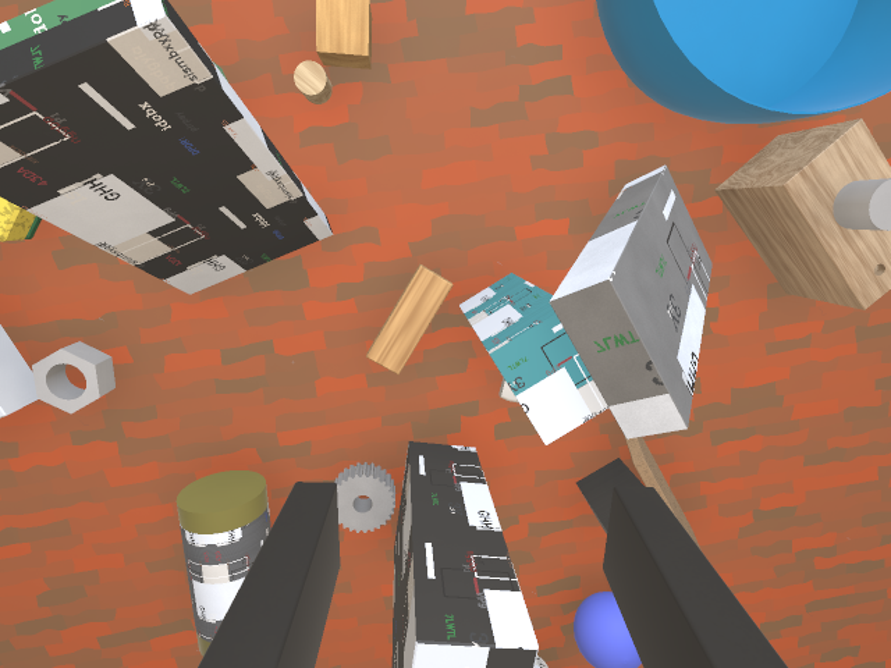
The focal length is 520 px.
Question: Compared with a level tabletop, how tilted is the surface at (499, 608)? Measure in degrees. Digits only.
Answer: 90

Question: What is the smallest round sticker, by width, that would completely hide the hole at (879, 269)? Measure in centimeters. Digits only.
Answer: 0.7

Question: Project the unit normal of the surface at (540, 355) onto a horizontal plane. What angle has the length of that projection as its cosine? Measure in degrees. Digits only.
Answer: 90

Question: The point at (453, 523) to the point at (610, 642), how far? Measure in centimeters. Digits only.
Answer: 19.2

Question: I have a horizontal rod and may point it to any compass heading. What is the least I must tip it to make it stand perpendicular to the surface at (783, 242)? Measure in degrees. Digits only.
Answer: 0

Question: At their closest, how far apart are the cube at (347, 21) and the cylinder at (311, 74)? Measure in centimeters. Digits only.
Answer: 0.5

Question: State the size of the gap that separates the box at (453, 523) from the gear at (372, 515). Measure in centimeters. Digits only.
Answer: 0.4

